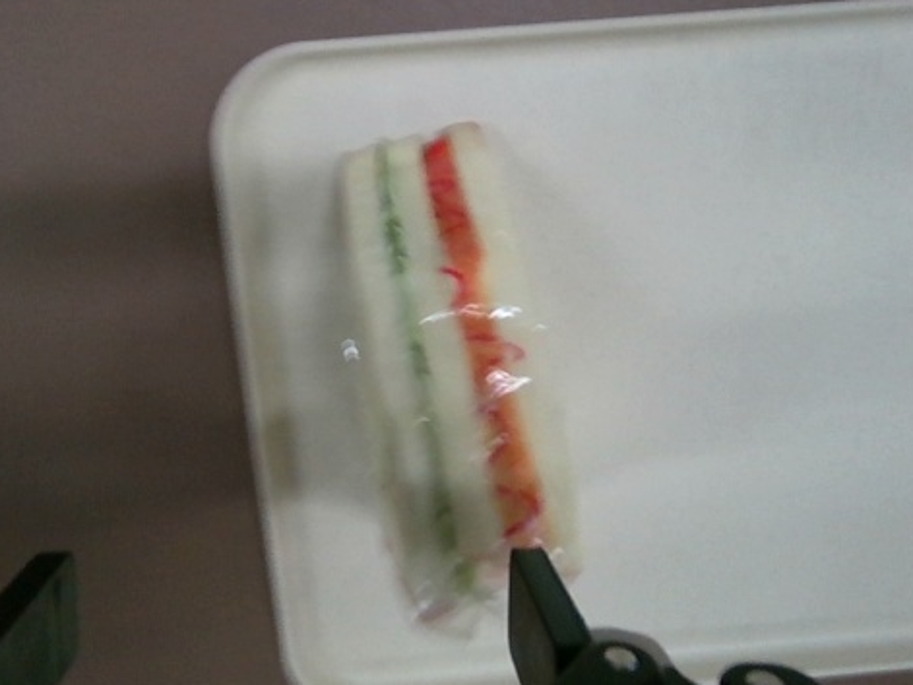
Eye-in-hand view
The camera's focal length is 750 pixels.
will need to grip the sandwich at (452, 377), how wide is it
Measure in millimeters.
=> I'd say 55mm.
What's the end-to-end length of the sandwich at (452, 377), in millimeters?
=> That's around 142mm.
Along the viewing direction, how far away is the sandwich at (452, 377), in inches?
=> Its depth is about 8.2in.
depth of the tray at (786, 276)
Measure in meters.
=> About 0.283m.
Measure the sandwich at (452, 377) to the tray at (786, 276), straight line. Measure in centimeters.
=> ~15.3cm
